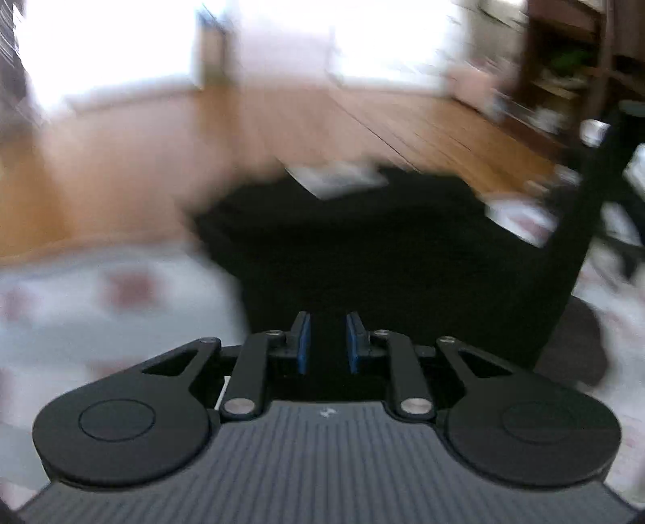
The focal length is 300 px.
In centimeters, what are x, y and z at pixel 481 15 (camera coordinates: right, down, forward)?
(77.7, -120.3, 101.8)

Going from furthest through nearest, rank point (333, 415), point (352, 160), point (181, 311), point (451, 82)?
1. point (451, 82)
2. point (352, 160)
3. point (181, 311)
4. point (333, 415)

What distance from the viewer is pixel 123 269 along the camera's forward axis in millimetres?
339

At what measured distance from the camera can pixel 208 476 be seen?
0.133 feet

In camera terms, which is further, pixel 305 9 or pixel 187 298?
pixel 305 9

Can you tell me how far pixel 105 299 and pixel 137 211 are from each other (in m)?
0.198

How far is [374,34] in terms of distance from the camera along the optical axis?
3.424 feet

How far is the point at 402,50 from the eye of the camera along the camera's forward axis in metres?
1.119

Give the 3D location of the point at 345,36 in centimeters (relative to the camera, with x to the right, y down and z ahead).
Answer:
(7.3, -90.4, 103.0)

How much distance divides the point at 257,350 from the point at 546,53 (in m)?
1.431

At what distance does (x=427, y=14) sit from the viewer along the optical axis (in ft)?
3.286

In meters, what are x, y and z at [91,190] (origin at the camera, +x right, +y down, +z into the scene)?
(-0.511, -0.133, 0.491)

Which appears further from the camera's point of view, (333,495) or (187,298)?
(187,298)

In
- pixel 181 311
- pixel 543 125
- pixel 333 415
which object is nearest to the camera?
pixel 333 415

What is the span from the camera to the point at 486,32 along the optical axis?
1.090 m

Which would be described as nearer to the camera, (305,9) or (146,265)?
(146,265)

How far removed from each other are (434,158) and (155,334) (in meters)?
0.673

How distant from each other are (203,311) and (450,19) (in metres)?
1.562

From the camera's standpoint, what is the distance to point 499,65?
110.0cm

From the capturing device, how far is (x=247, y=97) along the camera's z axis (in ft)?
3.339

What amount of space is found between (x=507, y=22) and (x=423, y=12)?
1.838 feet

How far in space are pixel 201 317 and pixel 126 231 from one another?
237mm

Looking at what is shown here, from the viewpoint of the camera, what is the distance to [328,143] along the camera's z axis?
0.680m
